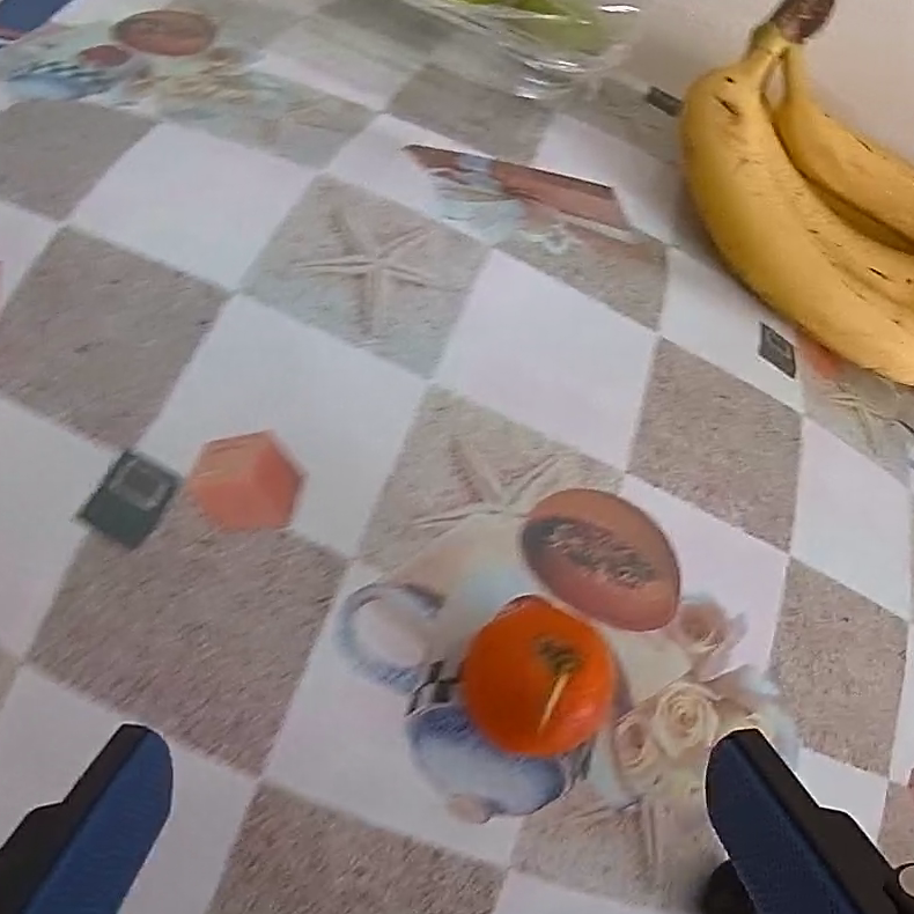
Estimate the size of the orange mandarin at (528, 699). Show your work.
True size ~ 3.6 cm
Edges: (499, 748), (578, 616)
Size in the image = sqrt((578 - 499)**2 + (748 - 616)**2) = 154 px
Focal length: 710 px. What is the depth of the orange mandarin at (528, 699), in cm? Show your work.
Distance = focal length * true size / size in the image = 710 * 3.6 / 154 = 16.6 cm
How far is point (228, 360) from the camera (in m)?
0.195
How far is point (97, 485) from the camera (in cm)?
17.3
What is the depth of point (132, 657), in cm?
16.1
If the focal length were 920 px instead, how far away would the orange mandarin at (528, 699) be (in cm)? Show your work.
Distance = focal length * true size / size in the image = 920 * 3.6 / 154 = 21.5 cm
